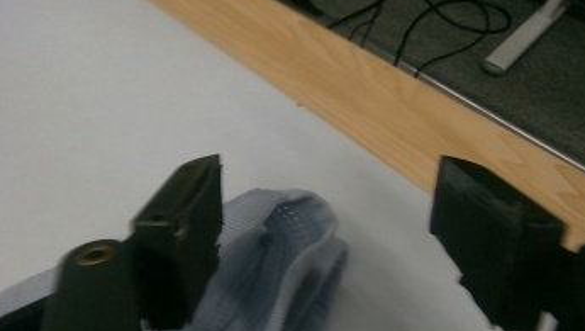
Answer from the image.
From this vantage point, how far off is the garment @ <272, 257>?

Roughly 6.9 inches.

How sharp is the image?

Somewhat blurry and grainy

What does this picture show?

Two dark gripper fingers are over a white surface with a wood-coloured edge, with a crumpled piece of blue-grey fabric between them.

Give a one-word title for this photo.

Fabric

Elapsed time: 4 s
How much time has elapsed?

4 seconds

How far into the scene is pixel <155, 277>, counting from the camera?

It's 2.7 inches away.

